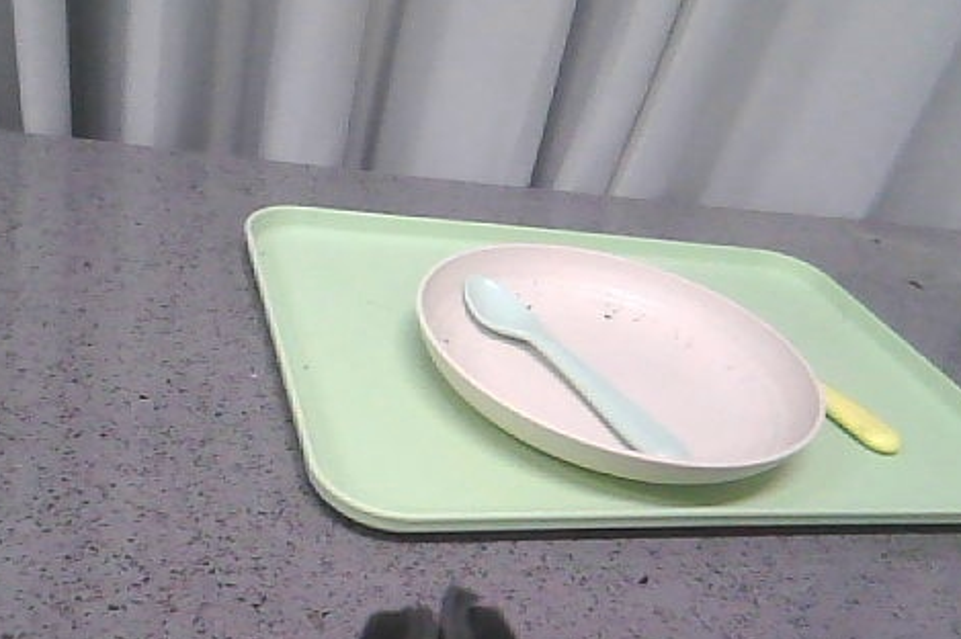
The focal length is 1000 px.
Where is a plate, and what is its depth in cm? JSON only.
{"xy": [722, 379], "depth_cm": 51.6}
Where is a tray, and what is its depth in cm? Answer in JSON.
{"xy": [402, 457], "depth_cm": 41.5}
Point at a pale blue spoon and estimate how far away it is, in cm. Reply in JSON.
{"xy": [488, 302], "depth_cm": 51.7}
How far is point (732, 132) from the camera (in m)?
0.742
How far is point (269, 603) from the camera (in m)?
0.336
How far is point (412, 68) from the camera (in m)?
0.661
